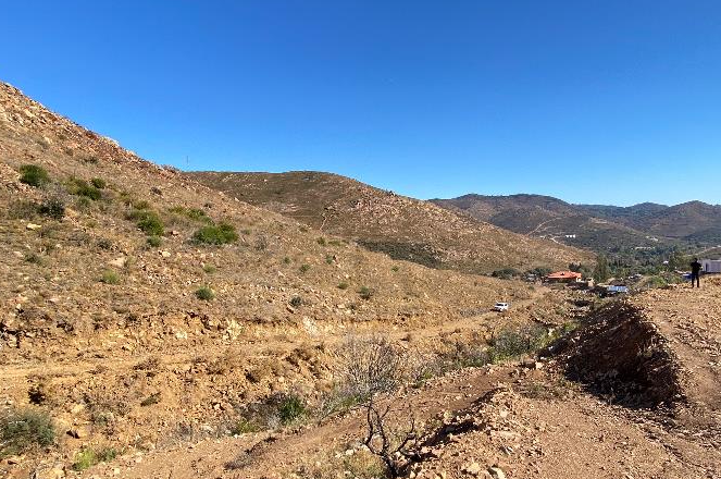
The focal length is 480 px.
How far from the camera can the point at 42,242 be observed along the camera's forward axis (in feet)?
59.2

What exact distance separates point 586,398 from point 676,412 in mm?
1483

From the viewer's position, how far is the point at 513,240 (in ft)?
224

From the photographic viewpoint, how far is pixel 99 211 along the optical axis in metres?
22.5

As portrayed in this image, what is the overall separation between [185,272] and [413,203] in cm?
5206

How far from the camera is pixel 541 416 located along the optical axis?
6.85 metres

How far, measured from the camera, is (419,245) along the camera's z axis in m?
56.1

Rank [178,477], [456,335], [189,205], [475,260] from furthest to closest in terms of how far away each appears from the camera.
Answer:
[475,260], [189,205], [456,335], [178,477]

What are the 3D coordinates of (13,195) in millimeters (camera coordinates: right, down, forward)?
(-13210, -1607, 20235)

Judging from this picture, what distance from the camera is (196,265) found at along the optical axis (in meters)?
20.8

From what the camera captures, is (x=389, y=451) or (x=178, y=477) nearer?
(x=389, y=451)

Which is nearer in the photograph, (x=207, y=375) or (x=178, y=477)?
(x=178, y=477)

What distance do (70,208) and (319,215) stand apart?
42560 mm

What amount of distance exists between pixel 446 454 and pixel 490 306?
2712 cm

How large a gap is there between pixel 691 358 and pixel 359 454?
242 inches

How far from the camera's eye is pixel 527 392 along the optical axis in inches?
337

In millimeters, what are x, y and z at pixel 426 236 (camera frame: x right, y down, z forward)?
(8568, -205, 59736)

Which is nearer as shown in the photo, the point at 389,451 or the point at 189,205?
the point at 389,451

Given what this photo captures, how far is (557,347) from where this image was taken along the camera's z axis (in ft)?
36.8

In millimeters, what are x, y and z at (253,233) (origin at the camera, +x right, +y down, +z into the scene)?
(-6031, -254, 28848)

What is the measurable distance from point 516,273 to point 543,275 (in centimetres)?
357

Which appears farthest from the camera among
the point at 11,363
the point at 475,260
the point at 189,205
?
the point at 475,260

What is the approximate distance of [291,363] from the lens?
50.8ft
